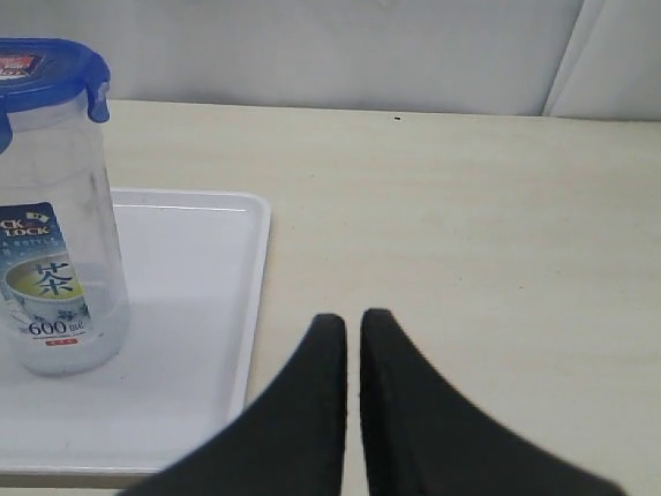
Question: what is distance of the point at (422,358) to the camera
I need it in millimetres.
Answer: 95 mm from the camera.

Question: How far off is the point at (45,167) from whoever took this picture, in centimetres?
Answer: Roughly 26.9 cm from the viewpoint.

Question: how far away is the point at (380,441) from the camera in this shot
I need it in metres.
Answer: That's 0.087 m.

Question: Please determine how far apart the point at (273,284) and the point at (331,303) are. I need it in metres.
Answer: 0.047 m

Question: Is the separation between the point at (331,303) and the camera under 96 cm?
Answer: Yes.

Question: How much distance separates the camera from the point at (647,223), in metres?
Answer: Approximately 0.519 m.

